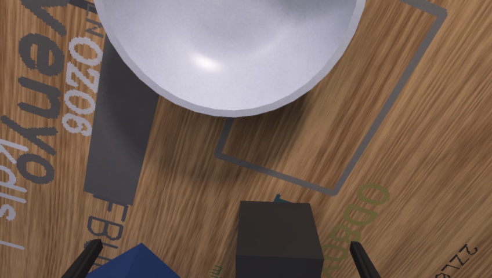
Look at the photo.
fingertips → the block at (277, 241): 3 cm
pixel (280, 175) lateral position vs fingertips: right: 3 cm
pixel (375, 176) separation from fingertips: 9 cm
